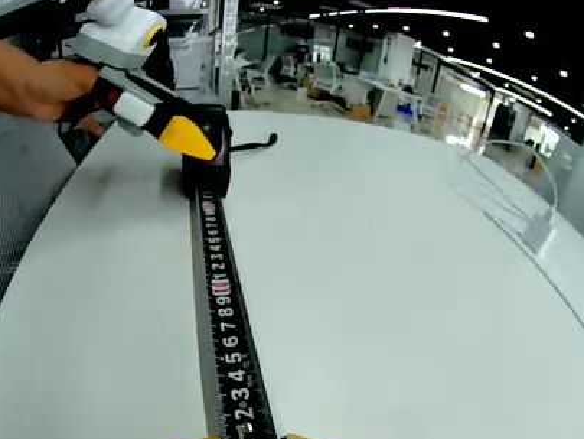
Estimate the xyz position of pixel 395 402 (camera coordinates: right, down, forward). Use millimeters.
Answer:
(60, 95, 138)

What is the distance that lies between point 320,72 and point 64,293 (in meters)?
5.040

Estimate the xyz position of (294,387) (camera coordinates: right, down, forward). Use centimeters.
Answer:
(0.3, 8.4, 13.8)

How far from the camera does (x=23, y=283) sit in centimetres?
15.6

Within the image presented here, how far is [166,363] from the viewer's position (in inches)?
5.31

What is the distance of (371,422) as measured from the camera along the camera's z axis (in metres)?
0.126

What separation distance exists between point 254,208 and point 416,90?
5.300 m

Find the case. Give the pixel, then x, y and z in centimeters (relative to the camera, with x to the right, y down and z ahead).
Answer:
(208,181), at (-7.5, -3.7, 27.2)

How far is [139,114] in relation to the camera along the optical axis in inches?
8.81

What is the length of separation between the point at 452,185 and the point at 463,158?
34.6cm

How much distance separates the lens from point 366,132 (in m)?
0.658

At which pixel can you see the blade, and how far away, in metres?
(225, 328), 0.149 metres

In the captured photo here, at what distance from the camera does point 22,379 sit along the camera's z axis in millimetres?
99

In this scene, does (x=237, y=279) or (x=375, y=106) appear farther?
(x=375, y=106)

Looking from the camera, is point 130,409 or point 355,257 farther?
point 355,257

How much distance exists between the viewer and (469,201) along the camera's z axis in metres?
0.441

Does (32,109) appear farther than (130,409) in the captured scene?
Yes

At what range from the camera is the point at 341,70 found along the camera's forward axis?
4.606m

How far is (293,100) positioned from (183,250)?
14.697 ft
